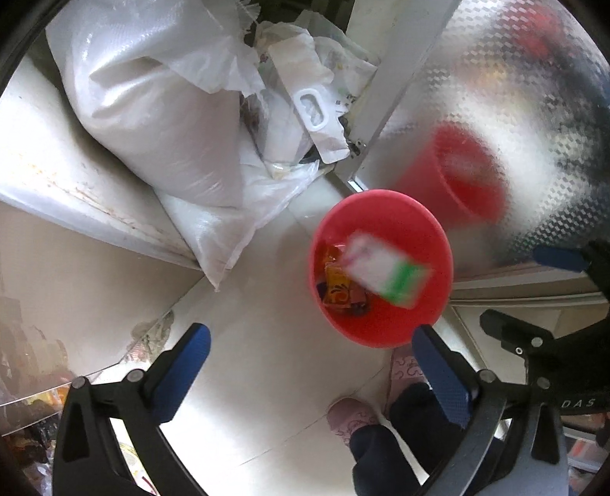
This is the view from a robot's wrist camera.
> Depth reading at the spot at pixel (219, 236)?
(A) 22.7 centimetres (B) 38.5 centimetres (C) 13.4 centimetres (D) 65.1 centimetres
B
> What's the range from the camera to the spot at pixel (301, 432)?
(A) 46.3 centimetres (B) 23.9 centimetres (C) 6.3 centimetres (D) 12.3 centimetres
A
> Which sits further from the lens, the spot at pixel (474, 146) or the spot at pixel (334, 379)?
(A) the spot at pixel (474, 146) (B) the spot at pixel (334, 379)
B
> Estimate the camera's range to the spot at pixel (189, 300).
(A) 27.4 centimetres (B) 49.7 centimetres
B
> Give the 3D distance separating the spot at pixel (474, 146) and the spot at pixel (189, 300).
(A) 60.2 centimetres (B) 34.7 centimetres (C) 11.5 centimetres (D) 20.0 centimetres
A
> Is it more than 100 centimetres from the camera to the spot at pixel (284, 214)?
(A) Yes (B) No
B
